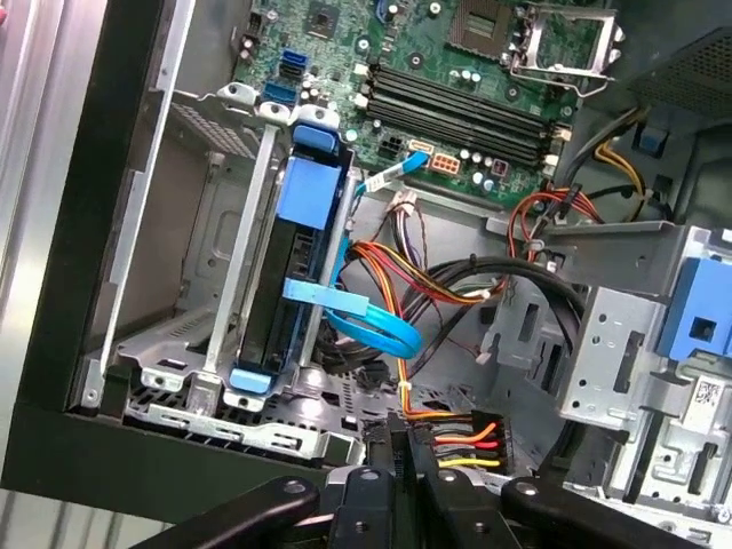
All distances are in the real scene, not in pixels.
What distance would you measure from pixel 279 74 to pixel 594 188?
0.852 ft

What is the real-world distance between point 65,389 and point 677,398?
0.851ft

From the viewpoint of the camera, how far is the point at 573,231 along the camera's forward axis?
0.291 metres

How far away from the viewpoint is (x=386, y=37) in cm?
33.0

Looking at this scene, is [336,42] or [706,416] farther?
[336,42]

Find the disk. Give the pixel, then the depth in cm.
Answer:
(312, 206), 19.3 cm

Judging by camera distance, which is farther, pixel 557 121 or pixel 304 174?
pixel 557 121

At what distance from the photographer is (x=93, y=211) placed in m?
0.170

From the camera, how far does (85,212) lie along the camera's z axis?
0.169 metres

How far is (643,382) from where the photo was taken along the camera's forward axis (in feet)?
0.678

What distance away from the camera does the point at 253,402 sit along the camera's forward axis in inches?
7.72

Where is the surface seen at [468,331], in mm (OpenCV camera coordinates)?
(84, 41, 369)

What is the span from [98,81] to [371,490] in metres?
0.169

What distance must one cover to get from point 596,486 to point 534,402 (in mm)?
83

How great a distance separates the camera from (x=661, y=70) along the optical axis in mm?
279

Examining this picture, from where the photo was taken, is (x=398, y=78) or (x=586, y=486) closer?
(x=586, y=486)

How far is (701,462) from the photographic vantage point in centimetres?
21.4

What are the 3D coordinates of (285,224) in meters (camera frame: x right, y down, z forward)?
(-0.035, -0.024, 0.197)
